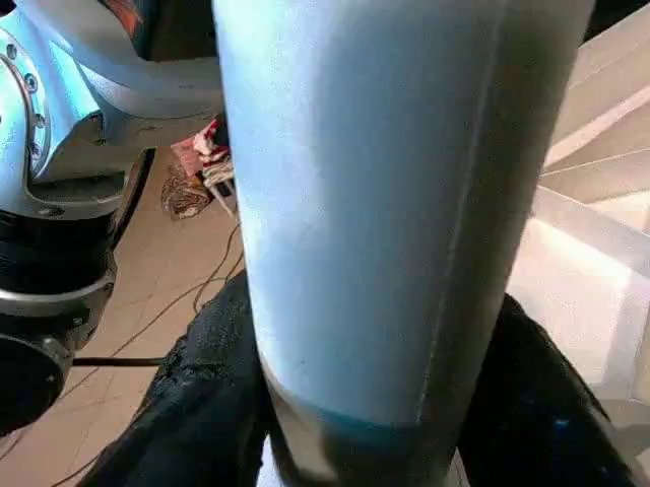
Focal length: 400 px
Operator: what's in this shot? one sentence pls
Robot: A large smooth cylindrical object sits between two gripper fingers, with part of a robot arm on the left and cables on a tiled floor behind.
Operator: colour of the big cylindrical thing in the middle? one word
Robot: White
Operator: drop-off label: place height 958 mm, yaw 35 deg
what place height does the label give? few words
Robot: 958 mm
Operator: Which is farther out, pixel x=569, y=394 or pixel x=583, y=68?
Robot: Pixel x=583, y=68 is further away.
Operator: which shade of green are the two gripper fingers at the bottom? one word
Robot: Black
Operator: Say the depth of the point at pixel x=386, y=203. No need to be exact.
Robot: Close to 0.05m.
